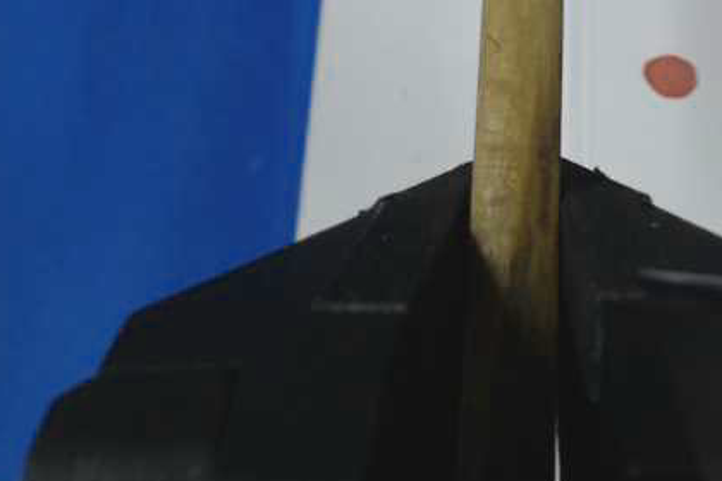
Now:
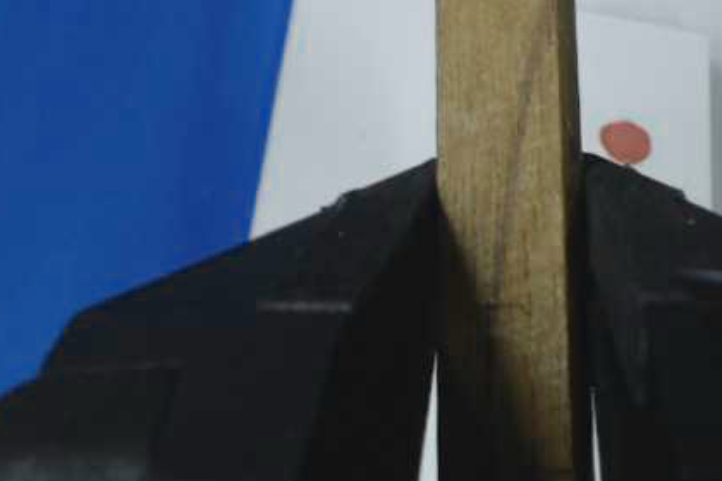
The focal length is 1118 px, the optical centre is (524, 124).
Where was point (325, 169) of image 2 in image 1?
[368, 136]
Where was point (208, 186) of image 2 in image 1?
[254, 163]
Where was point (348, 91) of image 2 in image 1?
[384, 56]
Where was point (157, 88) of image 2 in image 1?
[196, 71]
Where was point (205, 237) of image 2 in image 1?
[255, 215]
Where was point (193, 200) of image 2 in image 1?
[240, 178]
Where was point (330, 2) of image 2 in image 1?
out of view
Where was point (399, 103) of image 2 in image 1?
[437, 63]
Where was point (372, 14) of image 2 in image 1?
out of view
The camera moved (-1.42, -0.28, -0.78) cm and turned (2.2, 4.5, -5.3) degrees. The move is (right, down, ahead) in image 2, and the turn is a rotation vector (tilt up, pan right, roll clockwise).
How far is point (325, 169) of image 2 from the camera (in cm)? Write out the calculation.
Match in image 1: (368, 136)
Lens distortion: small
Corrected for the turn = (368, 136) rotated by (-2.2, -4.5, 5.3) degrees = (275, 161)
Shift in x = 275 - 325 = -50 px
Pixels from centre = 275 - 524 = -249 px
Depth = (focal length · move right - pixels from centre · move ahead) / shift = (1118 · (-1.42) - (-249) · (-0.78)) / (-50) = (-1587.56 - 194.22) / (-50) = -1781.78 / (-50) = 35.6 cm
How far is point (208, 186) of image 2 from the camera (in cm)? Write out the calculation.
Match in image 1: (254, 163)
Lens distortion: small
Corrected for the turn = (254, 163) rotated by (-2.2, -4.5, 5.3) degrees = (154, 178)
Shift in x = 154 - 208 = -54 px
Pixels from centre = 154 - 524 = -370 px
Depth = (focal length · move right - pixels from centre · move ahead) / shift = (1118 · (-1.42) - (-370) · (-0.78)) / (-54) = (-1587.56 - 288.6) / (-54) = -1876.16 / (-54) = 34.7 cm
